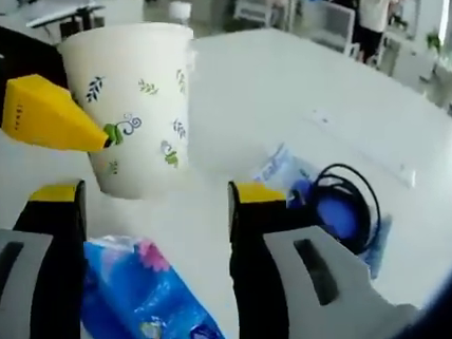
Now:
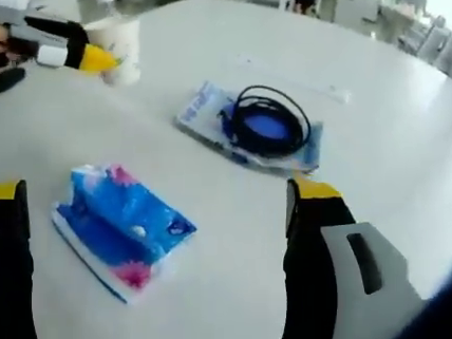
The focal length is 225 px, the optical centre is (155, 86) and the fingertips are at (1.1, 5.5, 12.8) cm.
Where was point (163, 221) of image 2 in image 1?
[187, 323]
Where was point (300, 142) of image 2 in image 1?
[368, 240]
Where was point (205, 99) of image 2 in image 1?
[276, 168]
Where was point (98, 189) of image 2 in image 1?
[118, 269]
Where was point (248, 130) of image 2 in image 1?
[318, 219]
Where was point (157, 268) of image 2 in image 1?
out of view
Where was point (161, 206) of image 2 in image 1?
[190, 304]
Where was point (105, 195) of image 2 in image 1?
[123, 280]
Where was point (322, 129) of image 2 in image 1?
[390, 225]
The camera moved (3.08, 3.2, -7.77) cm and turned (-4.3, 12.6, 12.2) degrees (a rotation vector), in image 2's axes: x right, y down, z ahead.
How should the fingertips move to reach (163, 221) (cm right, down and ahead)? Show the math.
In image 1: (187, 323)
Lens distortion: too large to triangulate
Depth ≈ 19.1 cm
Right of the camera ≈ 0.8 cm
Down from the camera ≈ 13.2 cm
Offset = (right, down, depth) - fingertips = (0.8, 13.2, 19.1) - (1.1, 5.5, 12.8) = (-0.3, 7.7, 6.3) cm
Between the fingers? no
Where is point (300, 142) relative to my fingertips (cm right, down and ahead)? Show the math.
In image 1: (368, 240)
Lens distortion: too large to triangulate
Depth ≈ 24.1 cm
Right of the camera ≈ 18.8 cm
Down from the camera ≈ 7.3 cm
Offset = (right, down, depth) - fingertips = (18.8, 7.3, 24.1) - (1.1, 5.5, 12.8) = (17.7, 1.8, 11.3) cm
Between the fingers? no
